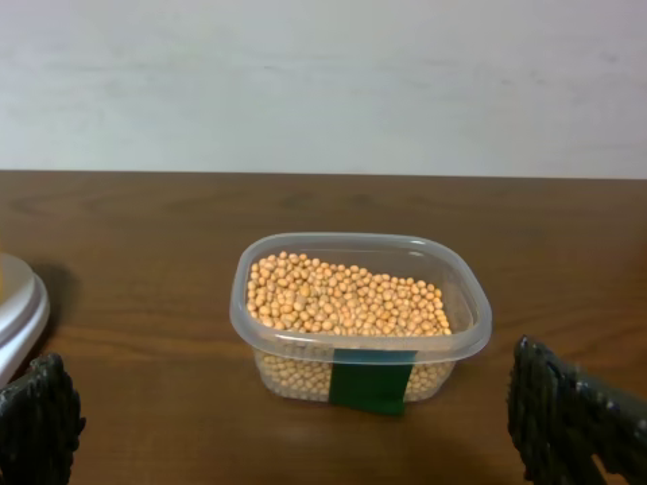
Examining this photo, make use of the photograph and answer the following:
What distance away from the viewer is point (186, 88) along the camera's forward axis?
544 mm

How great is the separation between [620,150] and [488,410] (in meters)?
0.521

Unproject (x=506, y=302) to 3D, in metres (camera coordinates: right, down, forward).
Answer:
(0.159, 0.053, 0.401)

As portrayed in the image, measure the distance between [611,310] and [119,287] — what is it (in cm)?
43.3

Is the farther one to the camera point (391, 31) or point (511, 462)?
point (391, 31)

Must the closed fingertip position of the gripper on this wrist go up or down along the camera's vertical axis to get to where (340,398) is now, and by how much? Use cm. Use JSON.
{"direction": "down", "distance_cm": 6.6}

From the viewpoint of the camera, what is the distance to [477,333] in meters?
0.255

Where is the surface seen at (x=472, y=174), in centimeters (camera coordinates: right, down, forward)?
(21.1, -9.7, 64.6)

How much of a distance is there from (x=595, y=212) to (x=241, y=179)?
1.467ft

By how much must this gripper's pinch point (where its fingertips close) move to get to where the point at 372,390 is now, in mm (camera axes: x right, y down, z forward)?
(39, 58, 182)

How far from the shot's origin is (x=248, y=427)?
0.271 m

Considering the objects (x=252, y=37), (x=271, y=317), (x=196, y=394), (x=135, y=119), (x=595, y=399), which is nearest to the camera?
(x=595, y=399)

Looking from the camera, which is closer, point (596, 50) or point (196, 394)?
point (196, 394)

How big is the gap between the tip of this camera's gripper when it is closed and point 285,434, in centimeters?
19.5

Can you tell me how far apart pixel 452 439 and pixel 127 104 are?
1.719ft

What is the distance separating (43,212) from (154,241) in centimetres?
15.9

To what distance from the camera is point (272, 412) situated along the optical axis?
0.282 m

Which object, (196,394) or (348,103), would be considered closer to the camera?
(196,394)

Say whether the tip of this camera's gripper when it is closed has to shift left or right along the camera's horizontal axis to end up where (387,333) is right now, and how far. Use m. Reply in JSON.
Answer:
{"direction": "right", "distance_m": 0.049}

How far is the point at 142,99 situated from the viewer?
0.544 meters

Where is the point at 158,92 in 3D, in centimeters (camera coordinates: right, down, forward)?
(-21.3, -19.4, 54.3)

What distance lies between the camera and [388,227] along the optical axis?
505 millimetres

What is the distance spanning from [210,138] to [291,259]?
329 millimetres

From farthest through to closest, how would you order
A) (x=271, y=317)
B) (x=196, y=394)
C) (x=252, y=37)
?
(x=252, y=37)
(x=196, y=394)
(x=271, y=317)

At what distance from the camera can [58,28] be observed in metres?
0.492

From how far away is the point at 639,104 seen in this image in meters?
0.616

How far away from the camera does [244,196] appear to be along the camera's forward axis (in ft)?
1.806
